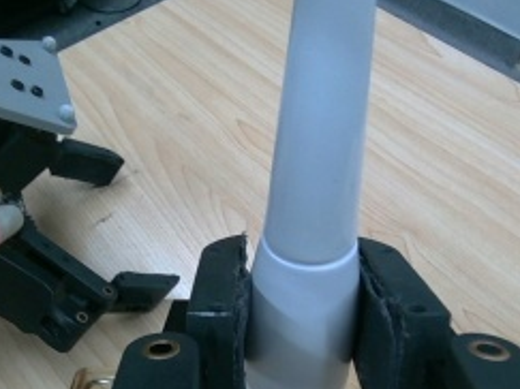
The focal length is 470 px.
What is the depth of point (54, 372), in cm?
23.8
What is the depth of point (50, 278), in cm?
19.3
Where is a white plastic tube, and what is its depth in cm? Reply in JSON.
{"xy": [304, 263], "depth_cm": 8.3}
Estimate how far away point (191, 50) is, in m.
0.378
